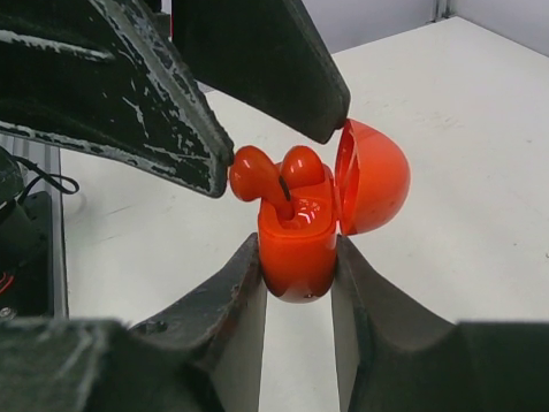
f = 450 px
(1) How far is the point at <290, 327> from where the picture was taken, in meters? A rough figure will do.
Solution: Looks like 0.38 m.
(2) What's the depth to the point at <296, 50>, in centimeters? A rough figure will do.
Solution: Approximately 13 cm.
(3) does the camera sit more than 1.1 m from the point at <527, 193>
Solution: no
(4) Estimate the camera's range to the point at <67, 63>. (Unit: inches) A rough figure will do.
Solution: I'd say 4 in.
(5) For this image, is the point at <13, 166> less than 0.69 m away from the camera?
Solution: yes
